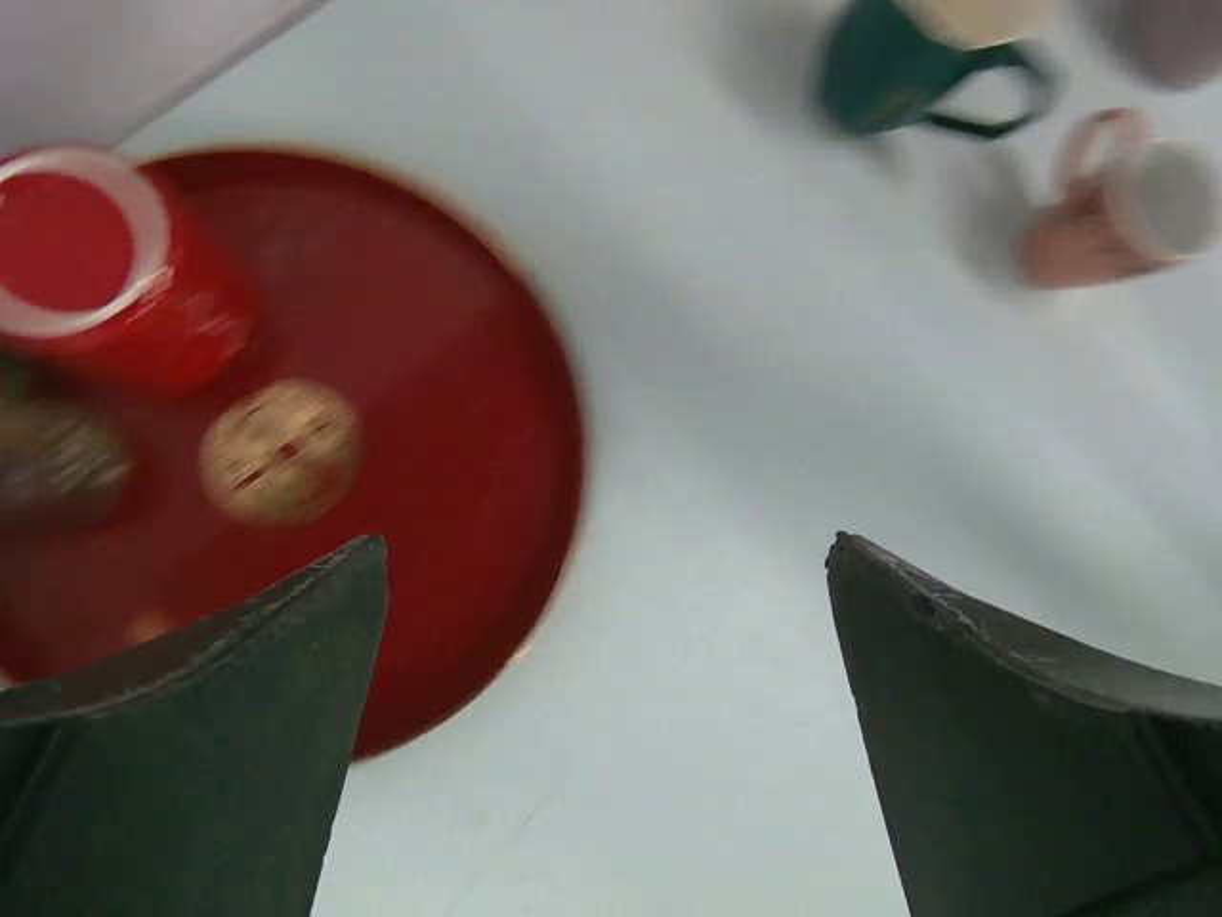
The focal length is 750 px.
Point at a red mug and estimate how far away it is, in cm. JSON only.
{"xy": [121, 291], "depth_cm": 28.3}
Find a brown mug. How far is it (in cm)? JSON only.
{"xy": [1135, 214], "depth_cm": 42.1}
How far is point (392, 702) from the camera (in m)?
0.37
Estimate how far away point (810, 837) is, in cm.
41.0
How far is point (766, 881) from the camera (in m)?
0.40
